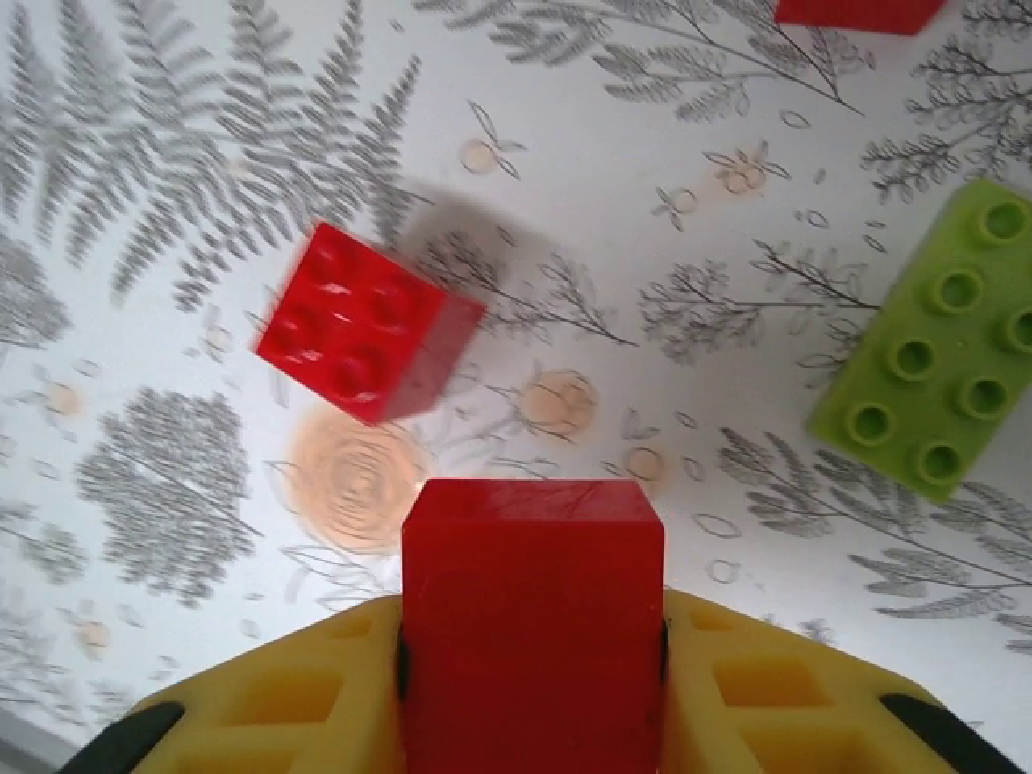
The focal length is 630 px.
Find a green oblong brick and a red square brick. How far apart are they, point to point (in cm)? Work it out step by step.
Green oblong brick: pixel (944, 368), depth: about 13.2 cm
Red square brick: pixel (368, 320), depth: about 12.5 cm
Offset across the image: about 12.0 cm
Depth offset = 13.2 - 12.5 = 0.7 cm
Distance = sqrt(offset across the image^2 + depth offset^2) = sqrt(12.0^2 + 0.7^2) = 12.0 cm
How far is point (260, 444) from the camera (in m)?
0.175
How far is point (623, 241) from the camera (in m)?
0.154
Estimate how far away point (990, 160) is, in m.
0.138
